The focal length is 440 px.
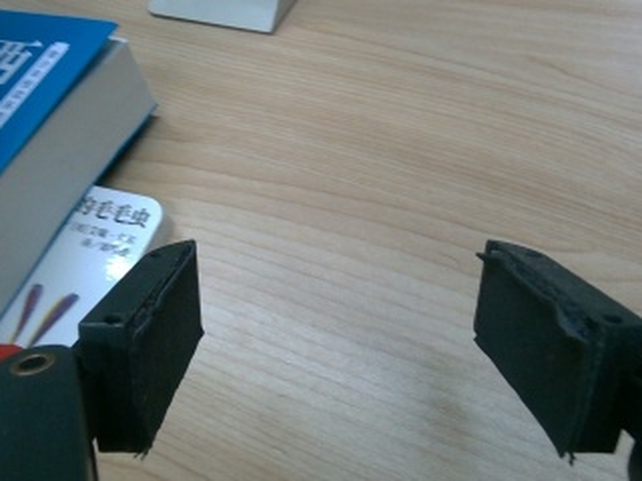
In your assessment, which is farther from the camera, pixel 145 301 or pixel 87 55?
pixel 87 55

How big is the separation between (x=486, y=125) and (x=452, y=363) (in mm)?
101

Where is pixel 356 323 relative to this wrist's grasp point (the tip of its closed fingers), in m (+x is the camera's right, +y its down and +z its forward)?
(0.008, 0.021, 0.032)

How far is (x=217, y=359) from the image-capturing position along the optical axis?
0.14 meters

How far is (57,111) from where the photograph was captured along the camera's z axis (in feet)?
0.48

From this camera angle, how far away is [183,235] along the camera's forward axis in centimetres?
16.7

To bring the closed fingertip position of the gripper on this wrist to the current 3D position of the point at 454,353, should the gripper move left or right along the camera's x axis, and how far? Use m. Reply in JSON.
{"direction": "right", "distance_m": 0.038}

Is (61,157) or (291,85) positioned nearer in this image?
(61,157)

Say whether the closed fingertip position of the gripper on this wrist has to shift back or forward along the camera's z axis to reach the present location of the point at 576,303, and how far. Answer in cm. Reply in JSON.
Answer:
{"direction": "back", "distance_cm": 4.4}

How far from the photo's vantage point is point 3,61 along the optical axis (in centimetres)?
15.7

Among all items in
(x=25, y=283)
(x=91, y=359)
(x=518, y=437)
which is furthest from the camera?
(x=25, y=283)

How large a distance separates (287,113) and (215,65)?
0.05m

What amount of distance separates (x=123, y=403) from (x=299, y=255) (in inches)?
3.85

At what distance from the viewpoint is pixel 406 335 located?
0.14 meters

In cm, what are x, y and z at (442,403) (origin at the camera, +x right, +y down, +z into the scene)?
(3.6, 4.8, 13.0)

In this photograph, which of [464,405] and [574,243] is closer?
[464,405]

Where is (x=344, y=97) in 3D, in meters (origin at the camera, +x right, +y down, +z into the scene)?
(0.010, -0.065, 0.197)

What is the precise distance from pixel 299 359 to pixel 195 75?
15.2 cm

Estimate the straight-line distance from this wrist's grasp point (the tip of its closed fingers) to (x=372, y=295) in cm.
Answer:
4.1

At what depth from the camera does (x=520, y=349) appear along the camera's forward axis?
0.08 metres

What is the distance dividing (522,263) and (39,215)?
0.499ft

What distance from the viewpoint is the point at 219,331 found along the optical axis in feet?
0.48

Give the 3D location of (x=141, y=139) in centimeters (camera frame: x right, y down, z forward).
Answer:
(-8.2, -4.6, 19.5)

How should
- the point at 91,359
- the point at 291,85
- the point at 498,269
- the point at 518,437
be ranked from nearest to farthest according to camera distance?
the point at 91,359
the point at 498,269
the point at 518,437
the point at 291,85

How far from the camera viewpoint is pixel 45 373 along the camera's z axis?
0.197 ft

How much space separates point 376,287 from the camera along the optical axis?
150 mm

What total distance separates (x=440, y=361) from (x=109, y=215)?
0.421ft
